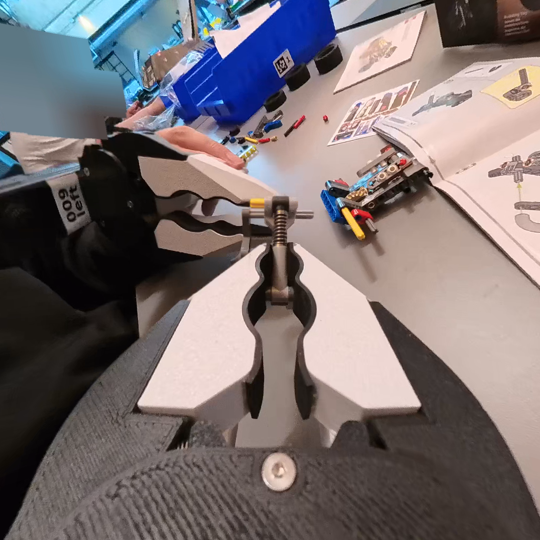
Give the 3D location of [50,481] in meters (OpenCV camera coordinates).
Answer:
(-0.039, 0.038, 0.053)

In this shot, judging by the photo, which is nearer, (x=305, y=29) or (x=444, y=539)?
(x=444, y=539)

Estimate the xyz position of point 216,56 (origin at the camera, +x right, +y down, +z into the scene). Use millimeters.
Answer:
(-121, -495, 675)

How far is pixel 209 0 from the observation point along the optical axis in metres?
3.970

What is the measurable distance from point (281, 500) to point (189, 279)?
290 millimetres

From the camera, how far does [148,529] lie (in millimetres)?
44

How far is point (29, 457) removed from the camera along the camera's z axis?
196mm

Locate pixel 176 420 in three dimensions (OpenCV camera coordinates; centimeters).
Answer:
(-2.0, 3.2, 6.2)

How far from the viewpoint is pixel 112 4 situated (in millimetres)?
4894

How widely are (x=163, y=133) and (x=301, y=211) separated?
0.471ft

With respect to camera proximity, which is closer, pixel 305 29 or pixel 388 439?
pixel 388 439

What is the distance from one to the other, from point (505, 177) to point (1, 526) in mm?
368

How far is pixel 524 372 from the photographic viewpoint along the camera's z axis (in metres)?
0.116

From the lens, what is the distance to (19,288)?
27.4 cm

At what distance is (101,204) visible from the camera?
22.4 centimetres

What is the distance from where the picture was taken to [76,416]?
0.206 feet

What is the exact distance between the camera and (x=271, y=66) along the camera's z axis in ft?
1.801

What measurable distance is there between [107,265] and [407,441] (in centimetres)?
35.4

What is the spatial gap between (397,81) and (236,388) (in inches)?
15.42

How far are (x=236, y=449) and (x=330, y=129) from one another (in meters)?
0.368
